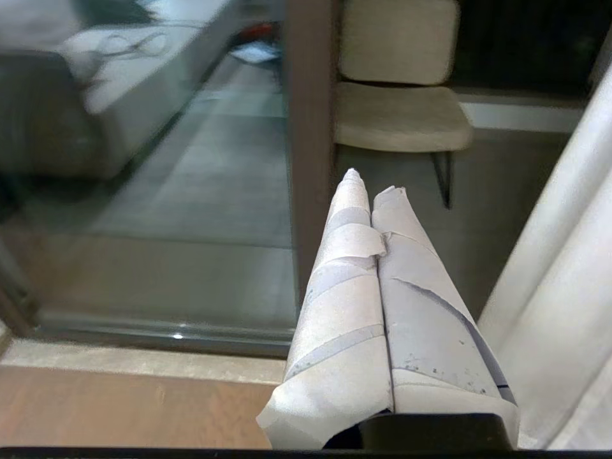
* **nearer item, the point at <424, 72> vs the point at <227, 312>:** point at <227, 312>
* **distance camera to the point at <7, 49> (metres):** 0.7
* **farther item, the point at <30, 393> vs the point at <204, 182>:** point at <30, 393>
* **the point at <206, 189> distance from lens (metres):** 0.9
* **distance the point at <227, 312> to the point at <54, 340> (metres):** 0.6
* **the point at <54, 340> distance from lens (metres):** 1.4
